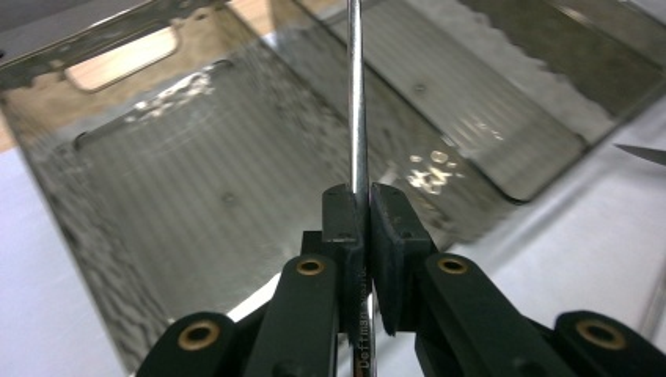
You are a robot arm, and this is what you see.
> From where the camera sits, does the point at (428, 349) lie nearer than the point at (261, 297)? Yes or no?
yes
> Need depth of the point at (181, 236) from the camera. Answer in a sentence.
The distance from the camera to the point at (181, 236) is 24.2 centimeters.
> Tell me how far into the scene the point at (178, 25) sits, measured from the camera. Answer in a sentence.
Along the camera's viewing axis, the point at (178, 25) is 27.1 centimeters out.
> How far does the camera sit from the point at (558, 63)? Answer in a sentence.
The depth of the point at (558, 63) is 26.6 centimeters.
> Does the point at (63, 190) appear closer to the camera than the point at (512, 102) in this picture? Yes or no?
yes
